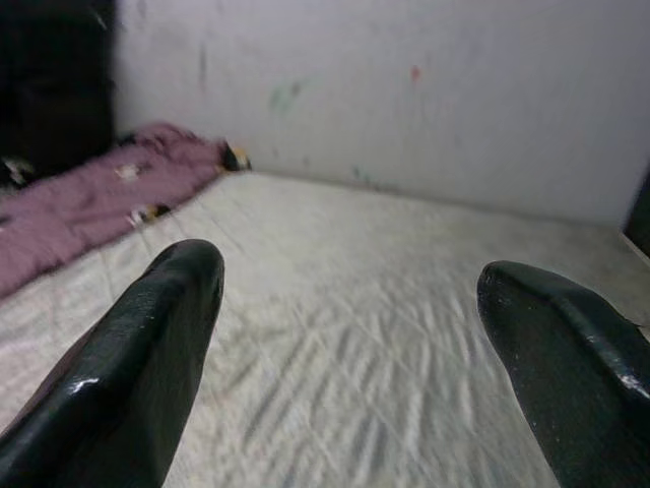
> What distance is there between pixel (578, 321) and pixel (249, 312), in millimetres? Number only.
732
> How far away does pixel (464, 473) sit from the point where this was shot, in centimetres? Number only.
51.1
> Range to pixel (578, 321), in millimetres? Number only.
67
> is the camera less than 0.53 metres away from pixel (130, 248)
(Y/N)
N
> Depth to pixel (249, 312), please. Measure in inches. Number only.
30.1
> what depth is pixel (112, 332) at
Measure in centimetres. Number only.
6.3
